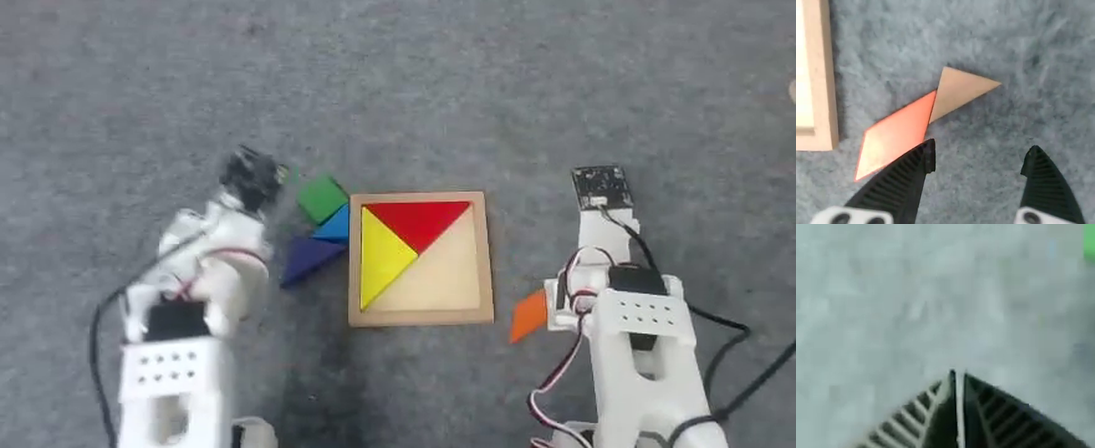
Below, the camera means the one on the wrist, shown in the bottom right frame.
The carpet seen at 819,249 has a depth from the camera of 0.25 meters.
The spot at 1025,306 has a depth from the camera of 0.20 meters.
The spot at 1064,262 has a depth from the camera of 0.20 meters.
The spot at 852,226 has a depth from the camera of 0.25 meters.
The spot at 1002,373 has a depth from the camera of 0.20 meters.
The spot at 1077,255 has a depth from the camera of 0.20 meters.
